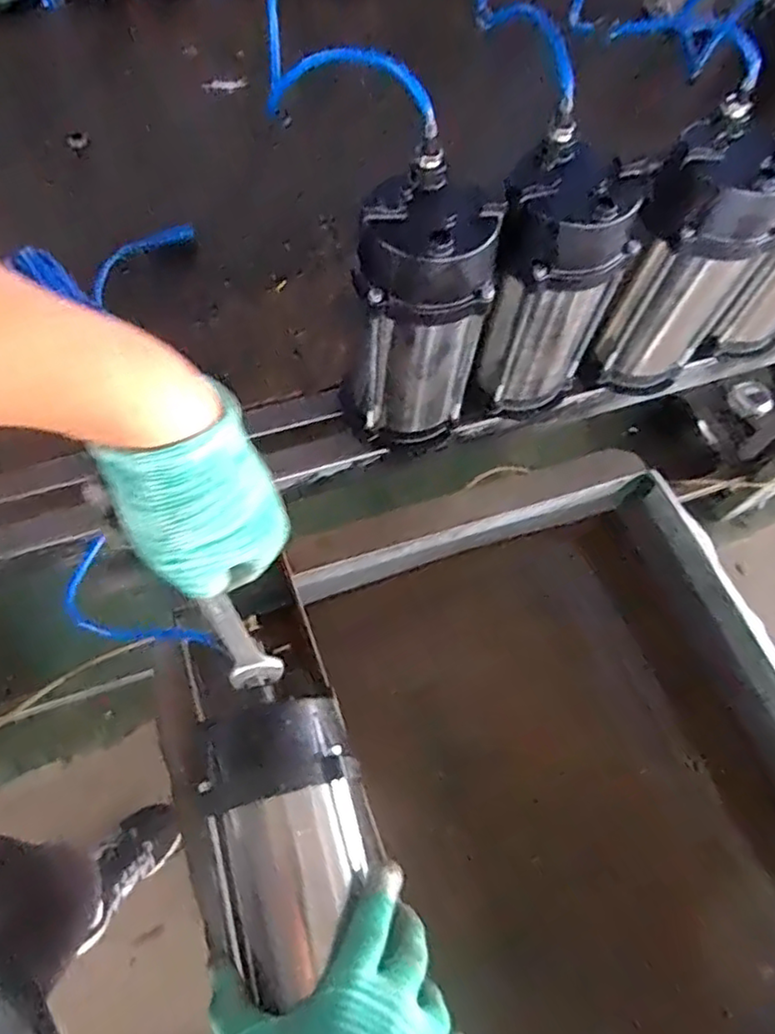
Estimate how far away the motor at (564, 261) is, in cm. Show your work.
Opposite edges: (578, 141), (523, 417)
True span ≈ 28.2 cm
Span in pixels = √((578 - 523)² + (417 - 141)²) = 281 px
Focal length ≈ 650 px
Distance = focal length · true span / span in pixels = 650 · 28.2 / 281 = 65.2 cm
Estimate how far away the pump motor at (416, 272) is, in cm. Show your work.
Opposite edges: (437, 138), (400, 443)
True span ≈ 30.3 cm
Span in pixels = √((437 - 400)² + (443 - 138)²) = 307 px
Distance = focal length · true span / span in pixels = 650 · 30.3 / 307 = 64.2 cm
